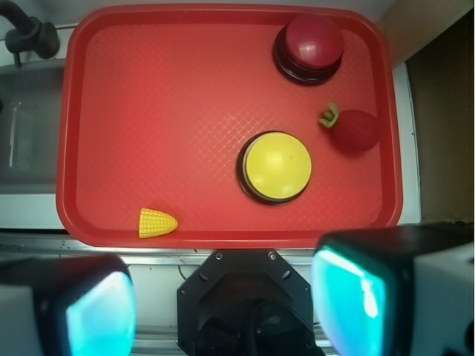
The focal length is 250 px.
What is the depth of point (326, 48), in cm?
26.4
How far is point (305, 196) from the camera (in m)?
0.289
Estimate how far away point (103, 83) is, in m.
0.294
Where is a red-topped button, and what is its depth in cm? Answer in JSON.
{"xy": [310, 44], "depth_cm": 26.4}
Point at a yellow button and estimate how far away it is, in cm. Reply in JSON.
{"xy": [277, 165], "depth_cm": 25.6}
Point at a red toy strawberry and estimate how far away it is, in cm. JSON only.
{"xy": [354, 130], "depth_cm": 25.7}
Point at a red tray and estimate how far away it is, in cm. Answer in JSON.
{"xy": [149, 111], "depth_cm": 29.2}
